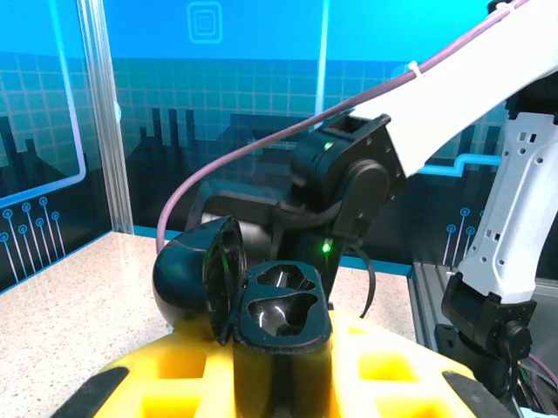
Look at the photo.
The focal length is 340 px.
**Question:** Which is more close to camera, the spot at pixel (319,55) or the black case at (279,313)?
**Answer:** black case at (279,313)

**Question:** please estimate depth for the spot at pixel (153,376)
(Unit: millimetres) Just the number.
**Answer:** 62

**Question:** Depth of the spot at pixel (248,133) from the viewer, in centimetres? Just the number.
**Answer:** 73.9

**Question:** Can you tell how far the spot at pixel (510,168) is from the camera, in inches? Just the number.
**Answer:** 13.5

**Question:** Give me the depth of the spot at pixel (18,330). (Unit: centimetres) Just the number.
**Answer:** 51.2

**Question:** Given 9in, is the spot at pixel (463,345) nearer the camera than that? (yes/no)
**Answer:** No

